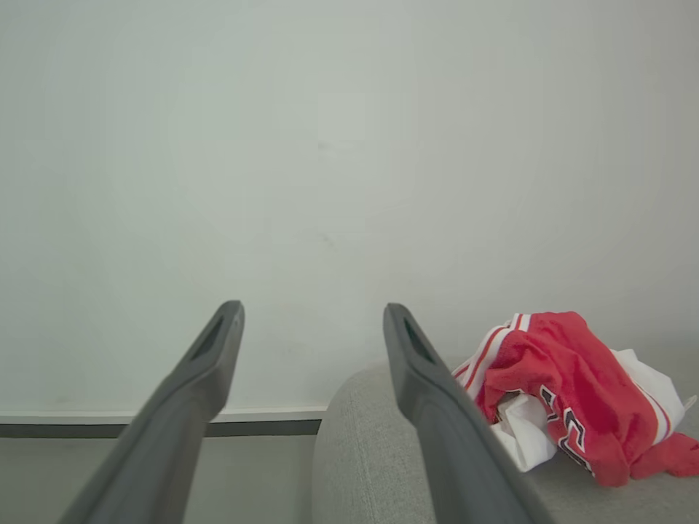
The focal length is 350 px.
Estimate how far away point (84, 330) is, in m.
0.67
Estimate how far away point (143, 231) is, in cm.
60.6
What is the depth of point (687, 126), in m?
0.55
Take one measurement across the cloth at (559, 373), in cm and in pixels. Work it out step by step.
Physical size ≈ 15.3 cm
Endpoints: (518, 314), (632, 477)
Apparent size = √((632 - 518)² + (477 - 314)²) = 199 px
